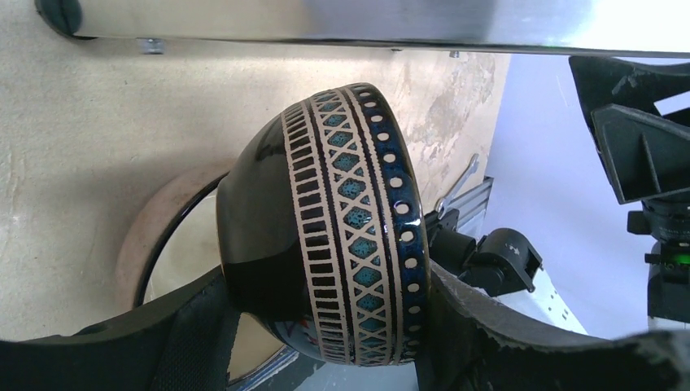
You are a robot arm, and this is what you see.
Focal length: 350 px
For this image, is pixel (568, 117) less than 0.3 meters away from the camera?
No
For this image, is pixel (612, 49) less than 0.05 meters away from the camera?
No
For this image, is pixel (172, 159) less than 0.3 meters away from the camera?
Yes
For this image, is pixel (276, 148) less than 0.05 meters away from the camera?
No
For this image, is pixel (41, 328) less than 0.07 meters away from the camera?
No
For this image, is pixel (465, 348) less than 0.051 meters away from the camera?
No
